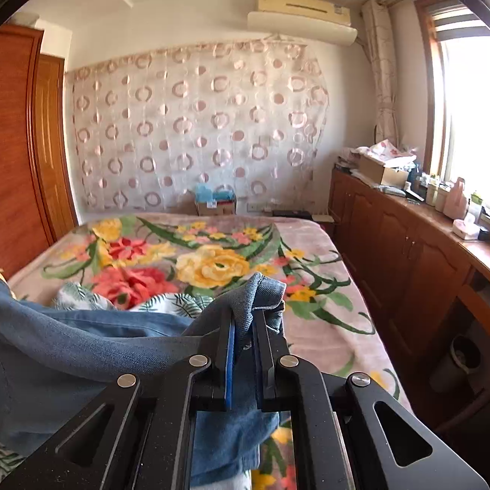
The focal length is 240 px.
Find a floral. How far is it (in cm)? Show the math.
Pixel: (211, 266)
Endpoints: (177, 271), (246, 260)
Span in the image = √((246 − 177)² + (271 − 260)²) = 70 px
Actual span ≈ 27.4 cm
Depth = focal length × actual span ÷ span in the image = 240 × 27.4 ÷ 70 = 93.9 cm
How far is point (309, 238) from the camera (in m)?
1.137
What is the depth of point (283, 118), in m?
1.594
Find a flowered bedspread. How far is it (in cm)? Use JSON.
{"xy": [130, 259], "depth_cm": 93.3}
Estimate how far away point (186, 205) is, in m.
1.939
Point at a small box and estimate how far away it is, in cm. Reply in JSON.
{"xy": [385, 176], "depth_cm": 120.0}
